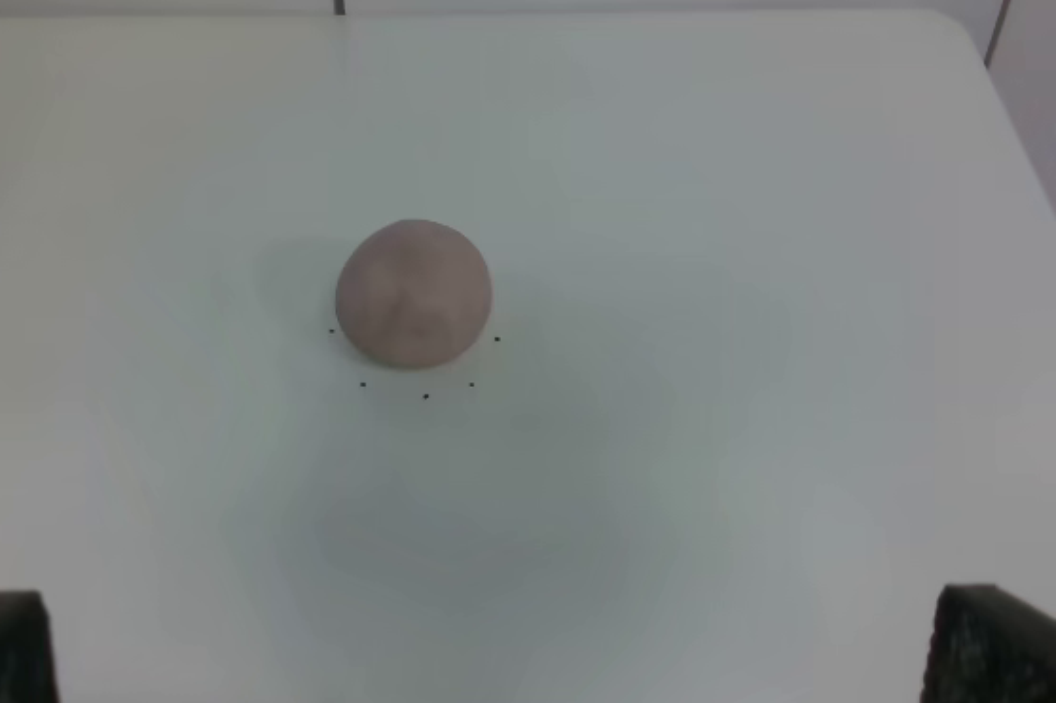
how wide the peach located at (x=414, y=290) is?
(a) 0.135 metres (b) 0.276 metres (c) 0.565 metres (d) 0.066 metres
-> d
